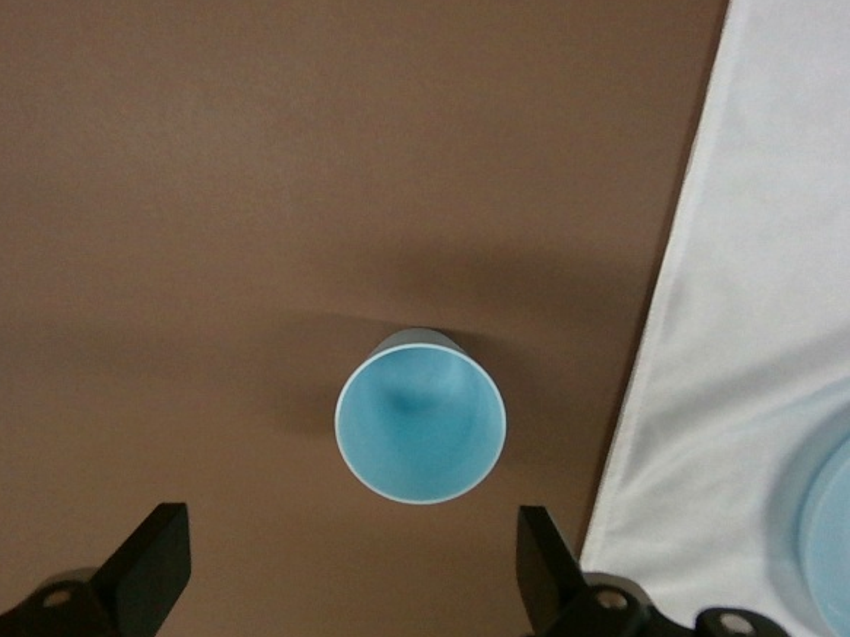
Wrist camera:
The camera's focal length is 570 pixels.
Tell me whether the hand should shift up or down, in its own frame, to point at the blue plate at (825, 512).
down
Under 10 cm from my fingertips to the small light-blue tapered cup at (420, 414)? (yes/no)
no
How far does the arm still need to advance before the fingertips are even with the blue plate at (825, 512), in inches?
6.6 in
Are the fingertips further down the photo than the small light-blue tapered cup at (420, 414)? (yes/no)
yes
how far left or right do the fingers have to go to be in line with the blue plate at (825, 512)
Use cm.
27.4 cm right
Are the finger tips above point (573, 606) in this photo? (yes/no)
yes
